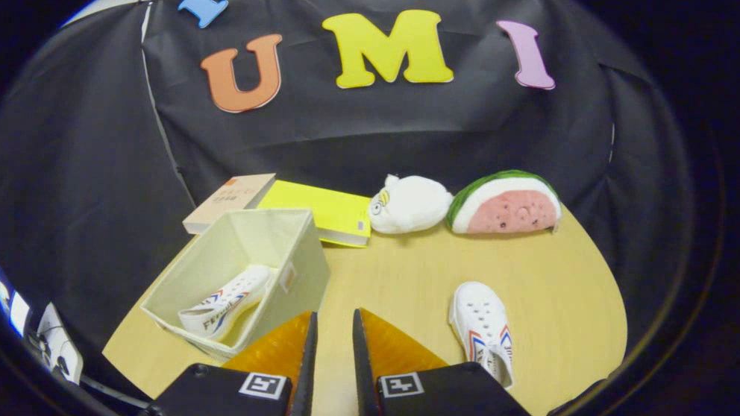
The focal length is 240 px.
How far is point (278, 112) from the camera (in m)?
0.677
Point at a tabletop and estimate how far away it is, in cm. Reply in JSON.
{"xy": [420, 282], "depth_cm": 41.4}
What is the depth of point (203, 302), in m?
0.334
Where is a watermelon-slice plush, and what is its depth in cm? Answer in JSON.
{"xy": [506, 201], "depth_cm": 41.0}
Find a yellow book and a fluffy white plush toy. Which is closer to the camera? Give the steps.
Yellow book: pixel (323, 209), depth: about 56.2 cm
Fluffy white plush toy: pixel (409, 203), depth: about 49.2 cm
Comparison: 49.2 < 56.2
Closer: fluffy white plush toy
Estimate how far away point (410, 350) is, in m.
0.093
